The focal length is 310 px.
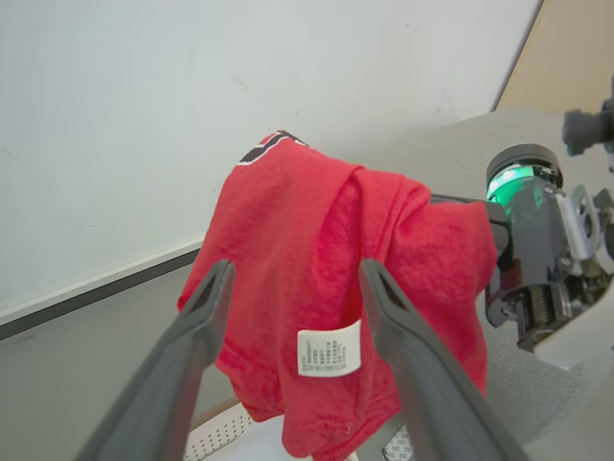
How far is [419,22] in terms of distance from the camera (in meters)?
0.928

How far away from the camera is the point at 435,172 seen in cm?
59.3

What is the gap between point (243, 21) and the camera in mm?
604

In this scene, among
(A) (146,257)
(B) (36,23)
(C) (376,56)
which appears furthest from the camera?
(C) (376,56)

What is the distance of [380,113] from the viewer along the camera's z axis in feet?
3.409

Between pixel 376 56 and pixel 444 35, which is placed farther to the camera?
pixel 444 35

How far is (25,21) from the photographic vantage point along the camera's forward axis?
1.318 ft

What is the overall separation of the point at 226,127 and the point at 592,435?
3.234 ft

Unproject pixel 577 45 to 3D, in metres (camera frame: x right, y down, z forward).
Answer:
(0.974, -0.665, 1.144)

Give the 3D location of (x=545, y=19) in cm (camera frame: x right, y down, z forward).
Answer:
(92.6, -81.9, 123.5)

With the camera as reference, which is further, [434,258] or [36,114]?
[36,114]

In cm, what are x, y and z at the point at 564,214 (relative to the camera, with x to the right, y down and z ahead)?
(12.2, -0.8, 15.2)

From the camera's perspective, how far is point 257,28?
0.630m

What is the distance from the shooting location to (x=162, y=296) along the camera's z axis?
735 millimetres

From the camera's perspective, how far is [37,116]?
46.2 cm

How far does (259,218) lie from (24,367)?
2.332 ft

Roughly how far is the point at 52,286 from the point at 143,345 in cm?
22.9

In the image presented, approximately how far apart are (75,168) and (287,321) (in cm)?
58.7

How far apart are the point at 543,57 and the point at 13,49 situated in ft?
5.595

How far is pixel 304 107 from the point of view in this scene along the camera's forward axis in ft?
2.680

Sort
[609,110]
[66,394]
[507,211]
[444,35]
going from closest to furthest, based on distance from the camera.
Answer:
[609,110]
[507,211]
[66,394]
[444,35]

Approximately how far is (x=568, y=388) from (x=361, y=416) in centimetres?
37.4

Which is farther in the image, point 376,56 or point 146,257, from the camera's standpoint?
point 376,56
